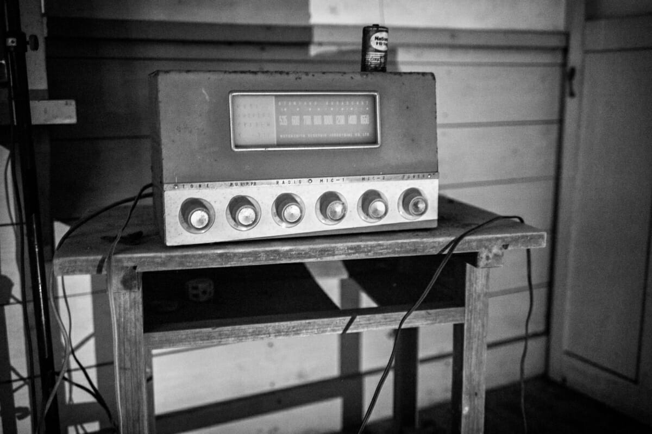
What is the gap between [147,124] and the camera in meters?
1.59

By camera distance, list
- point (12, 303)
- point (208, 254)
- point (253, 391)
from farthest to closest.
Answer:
point (253, 391) > point (12, 303) > point (208, 254)

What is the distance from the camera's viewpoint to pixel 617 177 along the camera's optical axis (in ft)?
6.37

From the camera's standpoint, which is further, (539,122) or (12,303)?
(539,122)

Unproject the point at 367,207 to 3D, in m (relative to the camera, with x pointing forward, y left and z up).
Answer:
(1.14, -0.07, 0.02)

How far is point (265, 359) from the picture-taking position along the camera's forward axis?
1815mm

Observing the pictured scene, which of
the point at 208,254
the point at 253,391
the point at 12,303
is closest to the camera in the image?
the point at 208,254

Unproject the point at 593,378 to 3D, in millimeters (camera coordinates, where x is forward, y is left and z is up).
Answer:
(2076, -850, -514)

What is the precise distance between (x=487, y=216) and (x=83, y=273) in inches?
30.7

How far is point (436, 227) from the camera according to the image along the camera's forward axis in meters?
1.22

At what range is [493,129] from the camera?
2.00m

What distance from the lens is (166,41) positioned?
1565 millimetres

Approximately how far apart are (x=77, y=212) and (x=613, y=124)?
4.98 feet

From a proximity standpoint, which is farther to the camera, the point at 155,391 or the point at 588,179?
the point at 588,179

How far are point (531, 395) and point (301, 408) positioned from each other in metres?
0.77

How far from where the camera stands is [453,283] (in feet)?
4.24

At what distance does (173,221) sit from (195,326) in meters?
0.19

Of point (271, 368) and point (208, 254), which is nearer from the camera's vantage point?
point (208, 254)

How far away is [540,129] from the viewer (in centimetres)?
207

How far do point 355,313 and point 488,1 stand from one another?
1.17 meters

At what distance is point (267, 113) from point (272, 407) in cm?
104

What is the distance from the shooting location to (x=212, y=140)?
1.07 m

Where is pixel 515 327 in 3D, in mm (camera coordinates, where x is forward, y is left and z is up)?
(2166, -631, -366)
